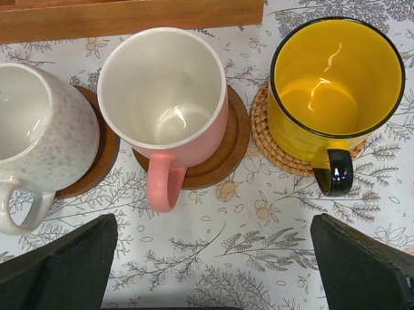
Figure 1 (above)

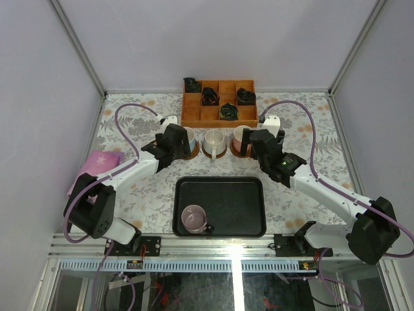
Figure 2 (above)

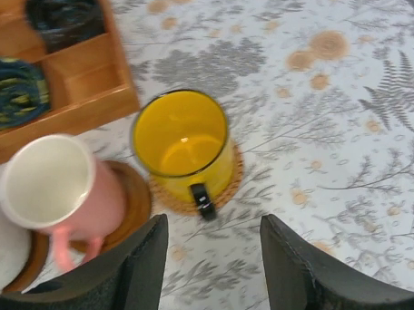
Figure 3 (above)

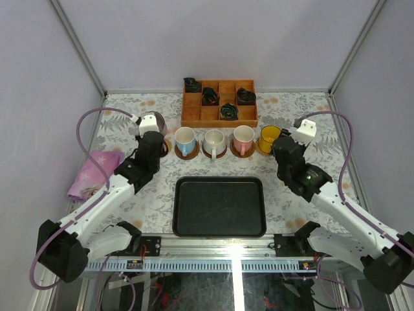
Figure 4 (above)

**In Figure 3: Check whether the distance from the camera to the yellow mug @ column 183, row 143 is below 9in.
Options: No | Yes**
No

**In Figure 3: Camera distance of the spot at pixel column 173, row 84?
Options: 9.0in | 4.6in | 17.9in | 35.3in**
17.9in

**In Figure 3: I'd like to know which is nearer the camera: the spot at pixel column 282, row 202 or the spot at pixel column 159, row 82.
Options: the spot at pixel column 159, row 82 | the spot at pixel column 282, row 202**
the spot at pixel column 282, row 202

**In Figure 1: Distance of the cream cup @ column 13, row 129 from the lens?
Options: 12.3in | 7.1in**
12.3in

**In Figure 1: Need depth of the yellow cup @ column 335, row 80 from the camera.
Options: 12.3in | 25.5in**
12.3in

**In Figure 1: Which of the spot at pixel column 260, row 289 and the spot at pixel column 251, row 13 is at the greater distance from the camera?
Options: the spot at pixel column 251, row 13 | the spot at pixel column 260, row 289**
the spot at pixel column 251, row 13

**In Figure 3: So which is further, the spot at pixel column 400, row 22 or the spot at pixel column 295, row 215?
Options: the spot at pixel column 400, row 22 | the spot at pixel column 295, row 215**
the spot at pixel column 400, row 22

